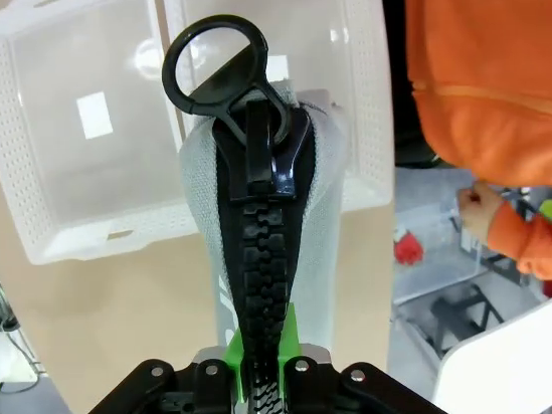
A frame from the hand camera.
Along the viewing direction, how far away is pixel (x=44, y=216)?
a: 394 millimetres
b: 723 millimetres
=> a
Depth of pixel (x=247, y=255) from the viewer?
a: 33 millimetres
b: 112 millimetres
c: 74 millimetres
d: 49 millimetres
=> b
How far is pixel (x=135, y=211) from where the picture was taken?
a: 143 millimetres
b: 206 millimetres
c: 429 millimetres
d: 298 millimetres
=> c
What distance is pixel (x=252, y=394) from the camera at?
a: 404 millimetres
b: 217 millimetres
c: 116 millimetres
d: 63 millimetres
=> c
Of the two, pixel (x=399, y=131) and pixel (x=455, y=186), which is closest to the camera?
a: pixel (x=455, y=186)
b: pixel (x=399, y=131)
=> b
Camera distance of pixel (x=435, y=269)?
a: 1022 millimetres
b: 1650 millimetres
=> b
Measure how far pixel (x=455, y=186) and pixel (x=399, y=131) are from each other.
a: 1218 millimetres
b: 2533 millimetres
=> a
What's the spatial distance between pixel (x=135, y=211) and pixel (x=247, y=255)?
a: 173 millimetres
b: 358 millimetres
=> b
